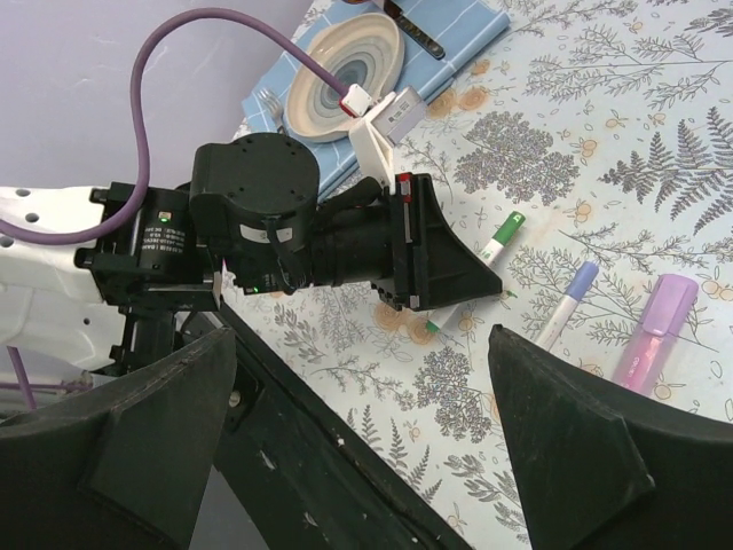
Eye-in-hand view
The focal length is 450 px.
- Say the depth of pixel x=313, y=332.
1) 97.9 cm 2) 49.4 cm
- 2
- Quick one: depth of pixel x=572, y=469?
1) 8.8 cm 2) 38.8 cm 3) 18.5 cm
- 1
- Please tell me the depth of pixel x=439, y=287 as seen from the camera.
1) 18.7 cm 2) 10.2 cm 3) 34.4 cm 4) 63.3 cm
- 3
